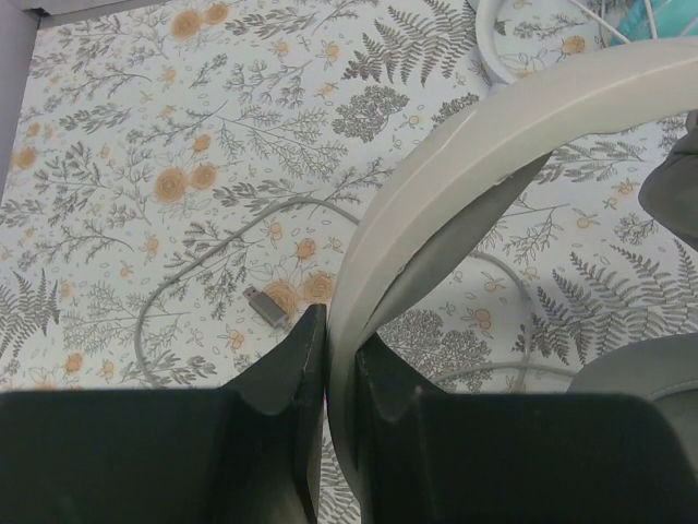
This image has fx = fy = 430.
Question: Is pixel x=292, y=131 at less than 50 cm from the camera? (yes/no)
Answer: yes

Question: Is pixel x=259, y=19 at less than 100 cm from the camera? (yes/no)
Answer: yes

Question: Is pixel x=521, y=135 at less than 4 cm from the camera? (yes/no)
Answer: no

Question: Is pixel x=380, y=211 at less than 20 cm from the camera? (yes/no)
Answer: yes

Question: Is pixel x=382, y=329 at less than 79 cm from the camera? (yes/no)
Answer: yes

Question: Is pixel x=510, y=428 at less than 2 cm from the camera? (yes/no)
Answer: no

